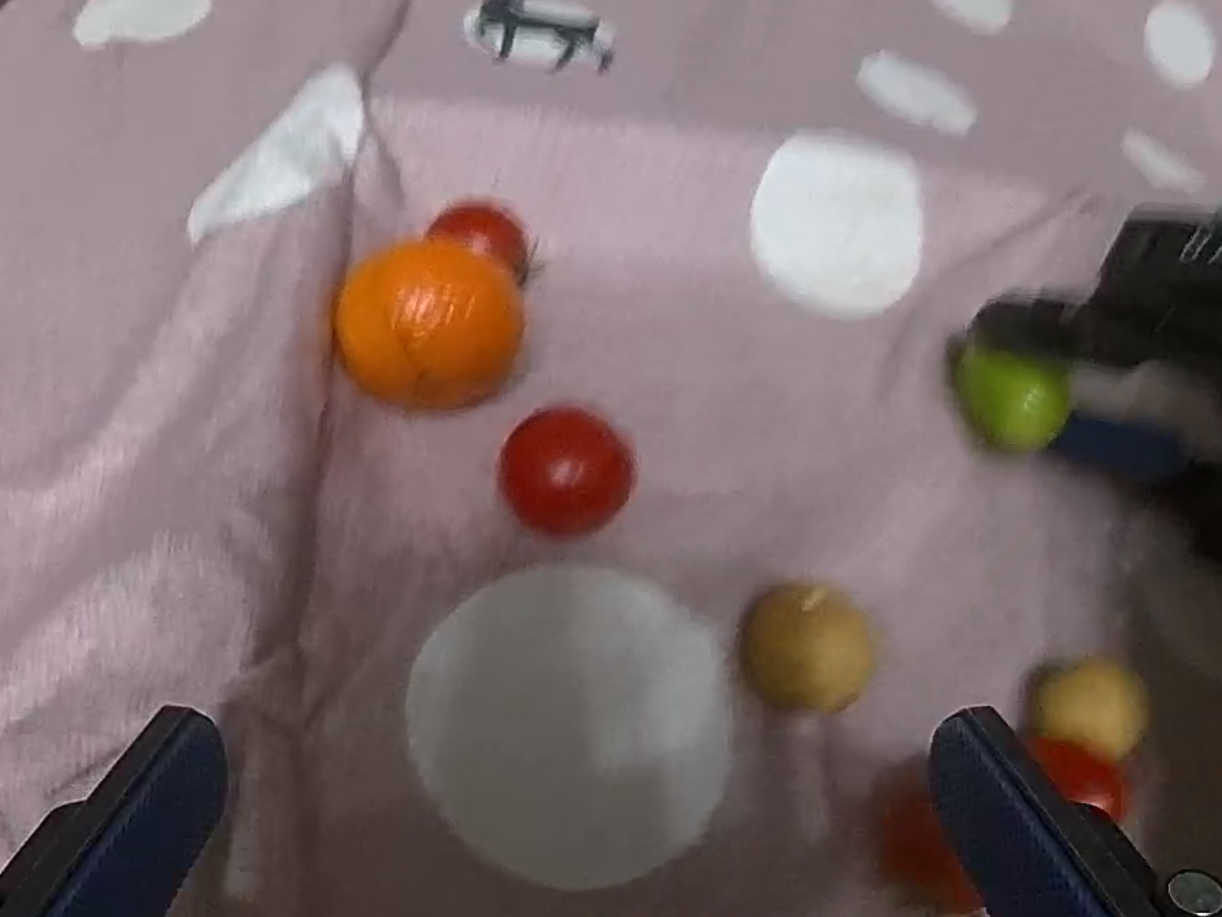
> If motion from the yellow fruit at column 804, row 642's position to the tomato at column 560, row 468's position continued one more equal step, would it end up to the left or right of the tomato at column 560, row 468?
Left.
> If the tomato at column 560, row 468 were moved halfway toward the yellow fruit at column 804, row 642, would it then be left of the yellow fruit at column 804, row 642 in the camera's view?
Yes.
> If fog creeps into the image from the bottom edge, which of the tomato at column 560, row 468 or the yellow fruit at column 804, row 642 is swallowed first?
The yellow fruit.
